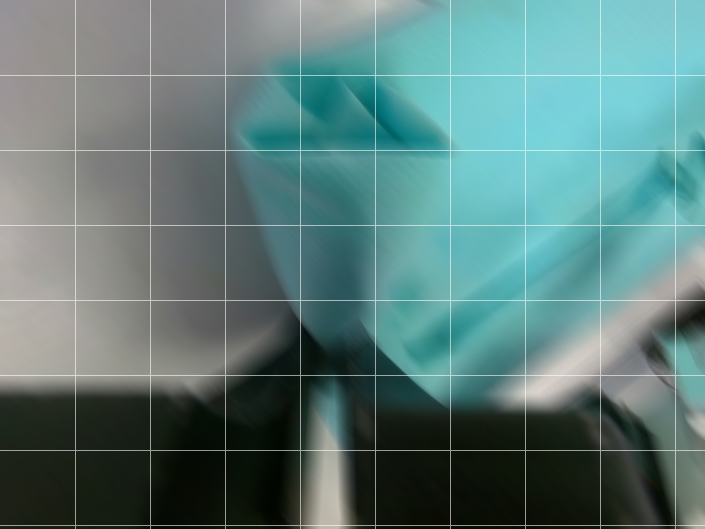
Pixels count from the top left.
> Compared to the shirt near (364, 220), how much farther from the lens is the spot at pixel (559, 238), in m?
0.108
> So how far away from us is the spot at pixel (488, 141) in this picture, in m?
0.141
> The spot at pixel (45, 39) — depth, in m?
0.072
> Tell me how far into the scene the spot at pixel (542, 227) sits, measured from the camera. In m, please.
0.187
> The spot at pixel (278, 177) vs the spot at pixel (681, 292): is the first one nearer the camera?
yes
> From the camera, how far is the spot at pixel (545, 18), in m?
0.120
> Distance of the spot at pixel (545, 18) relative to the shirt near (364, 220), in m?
0.081
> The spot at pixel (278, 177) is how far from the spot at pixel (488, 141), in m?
0.079
